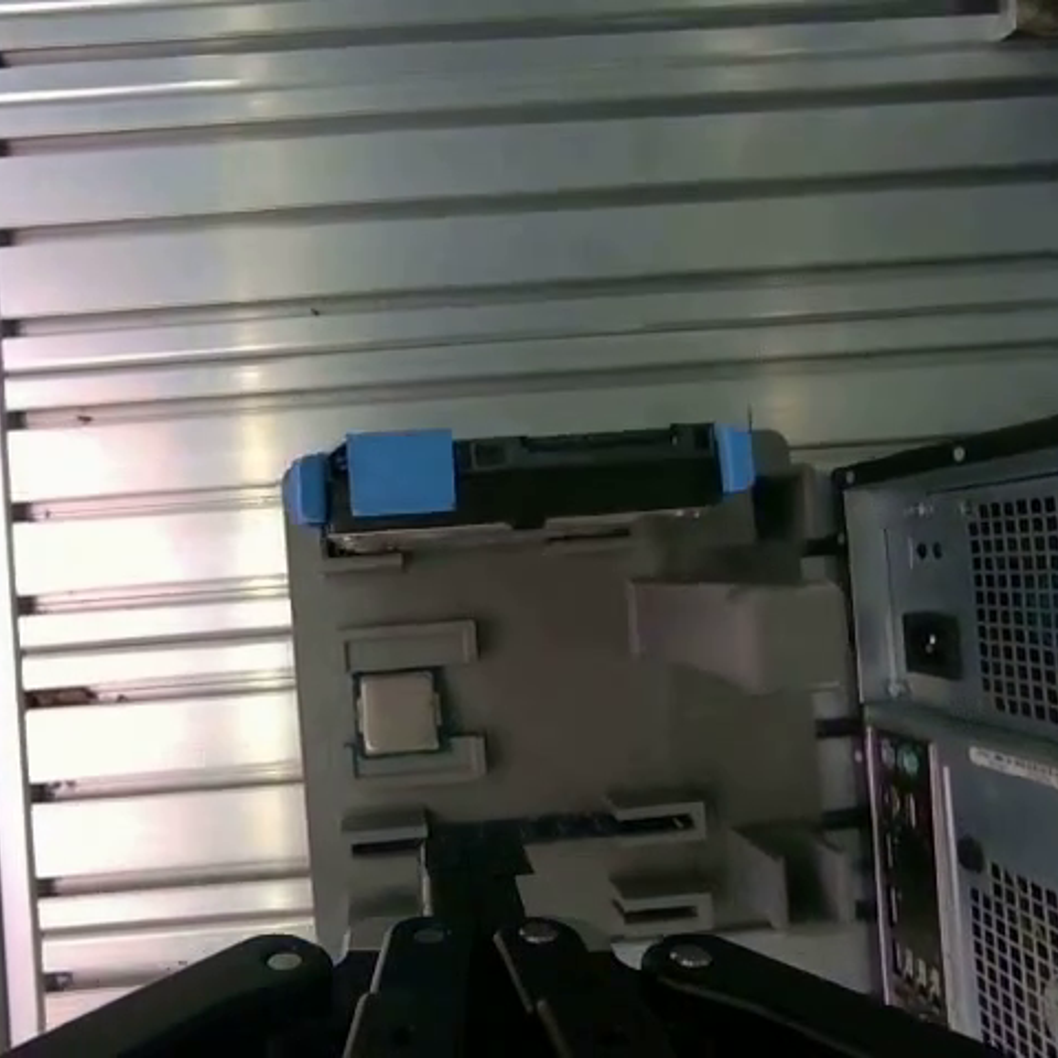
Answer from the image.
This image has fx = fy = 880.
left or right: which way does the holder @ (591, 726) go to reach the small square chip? Left
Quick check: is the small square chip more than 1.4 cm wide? Yes
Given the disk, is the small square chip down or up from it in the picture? Down
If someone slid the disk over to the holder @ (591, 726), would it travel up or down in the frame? Down
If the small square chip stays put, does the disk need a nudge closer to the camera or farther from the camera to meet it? Farther
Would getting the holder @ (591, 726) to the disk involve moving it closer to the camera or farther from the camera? Closer
